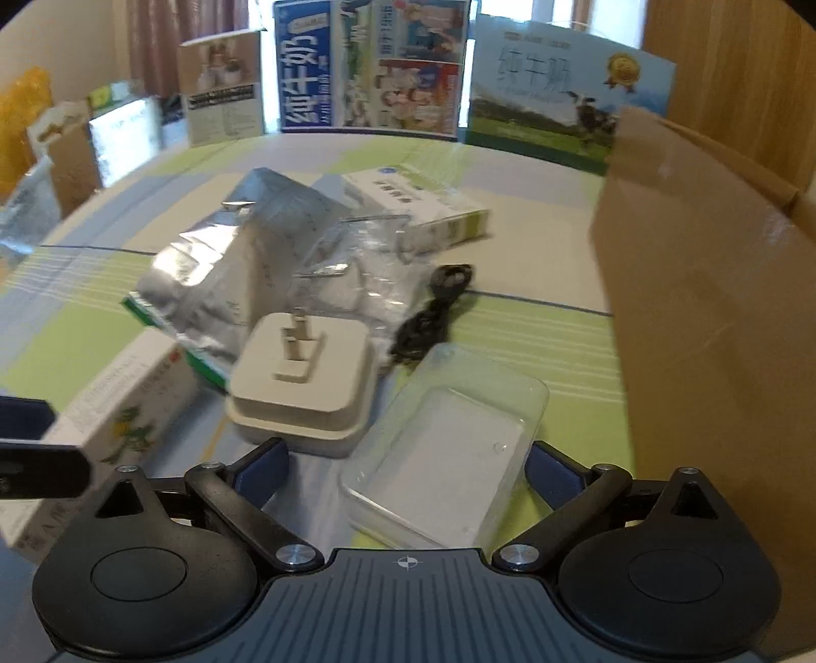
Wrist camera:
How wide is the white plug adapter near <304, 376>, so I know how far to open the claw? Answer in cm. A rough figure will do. 6 centimetres
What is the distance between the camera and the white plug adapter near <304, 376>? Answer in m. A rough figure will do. 0.15 metres
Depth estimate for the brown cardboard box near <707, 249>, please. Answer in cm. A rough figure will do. 11 centimetres
